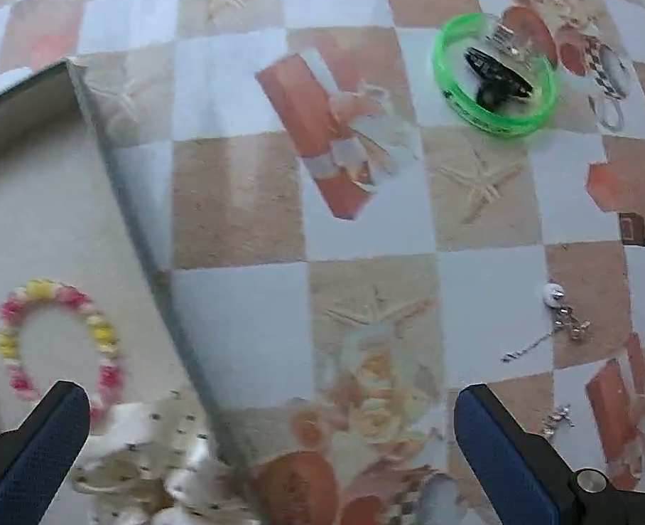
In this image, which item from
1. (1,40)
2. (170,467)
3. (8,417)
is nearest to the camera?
(170,467)

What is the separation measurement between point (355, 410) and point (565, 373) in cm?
11.7

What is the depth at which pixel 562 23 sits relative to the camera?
24.0 centimetres

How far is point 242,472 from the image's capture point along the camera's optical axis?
0.19 meters

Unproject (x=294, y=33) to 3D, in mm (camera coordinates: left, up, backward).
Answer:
(13, 128, -221)

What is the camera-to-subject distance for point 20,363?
0.18m

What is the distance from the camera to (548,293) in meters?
0.21

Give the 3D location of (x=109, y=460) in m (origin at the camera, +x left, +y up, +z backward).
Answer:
(0.076, -0.073, -0.135)

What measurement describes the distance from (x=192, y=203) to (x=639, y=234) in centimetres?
26.2

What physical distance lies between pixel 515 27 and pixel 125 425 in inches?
11.94

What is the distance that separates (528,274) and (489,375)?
5.5cm

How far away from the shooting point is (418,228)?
0.21 m

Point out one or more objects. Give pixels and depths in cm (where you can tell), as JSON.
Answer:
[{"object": "grey tray", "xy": [115, 172]}, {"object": "white dotted scrunchie", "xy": [172, 513], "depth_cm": 14.1}]

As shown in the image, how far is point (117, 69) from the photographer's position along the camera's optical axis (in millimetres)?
210

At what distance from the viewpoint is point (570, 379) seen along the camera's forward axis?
204mm

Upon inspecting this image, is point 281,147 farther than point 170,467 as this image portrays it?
Yes

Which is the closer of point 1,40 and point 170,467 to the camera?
point 170,467

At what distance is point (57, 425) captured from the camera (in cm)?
7.8
